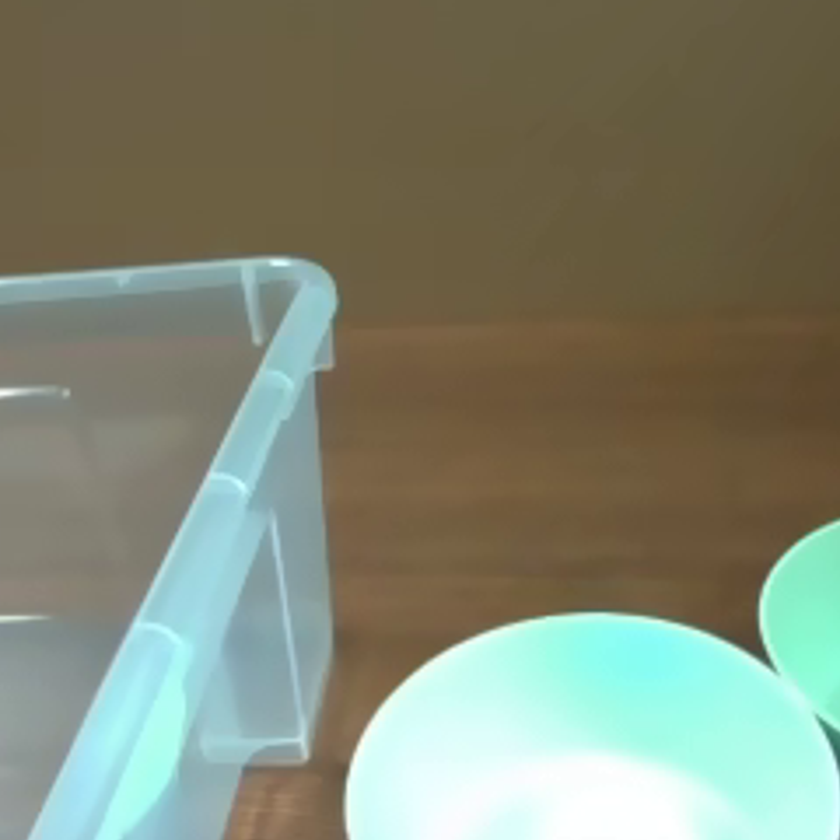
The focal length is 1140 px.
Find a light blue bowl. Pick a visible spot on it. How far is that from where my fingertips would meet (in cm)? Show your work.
Where the fingertips would meet: at (477, 762), depth ≈ 9.5 cm
Light blue bowl: at (589, 789), depth ≈ 32.5 cm
Ahead = object depth − fingertip depth = 32.5 − 9.5 = 23.0 cm
Right of the fingertips ≈ 3.2 cm
Down from the fingertips ≈ 9.2 cm
Distance = √(ahead² + right² + down²) = √(23.0² + 3.2² + 9.2²) = 25.0 cm
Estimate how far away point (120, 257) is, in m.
0.641
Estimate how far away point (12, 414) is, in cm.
38.3
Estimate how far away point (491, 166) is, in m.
0.600
